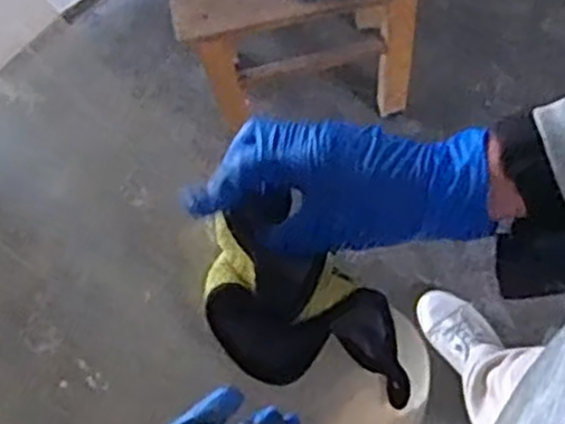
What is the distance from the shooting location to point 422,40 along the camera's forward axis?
4.786 feet

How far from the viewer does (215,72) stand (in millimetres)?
1446

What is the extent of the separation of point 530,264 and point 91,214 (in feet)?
3.713

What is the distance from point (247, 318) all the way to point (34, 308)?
3.529 feet

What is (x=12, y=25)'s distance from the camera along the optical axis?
4.790 ft

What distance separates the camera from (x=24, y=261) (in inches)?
55.96

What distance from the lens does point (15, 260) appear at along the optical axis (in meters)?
1.417

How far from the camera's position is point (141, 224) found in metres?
1.463

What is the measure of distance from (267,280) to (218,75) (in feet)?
3.418

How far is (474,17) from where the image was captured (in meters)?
1.479

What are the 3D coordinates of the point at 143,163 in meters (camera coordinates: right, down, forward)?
(-0.258, -0.092, 1.445)

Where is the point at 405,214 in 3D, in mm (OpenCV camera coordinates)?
(66, 0, 421)

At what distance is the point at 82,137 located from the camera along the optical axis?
141.7cm

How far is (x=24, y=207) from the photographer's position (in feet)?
4.627

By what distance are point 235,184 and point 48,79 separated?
108.0cm

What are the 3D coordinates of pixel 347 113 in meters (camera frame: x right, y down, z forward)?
(0.121, -0.185, 1.432)
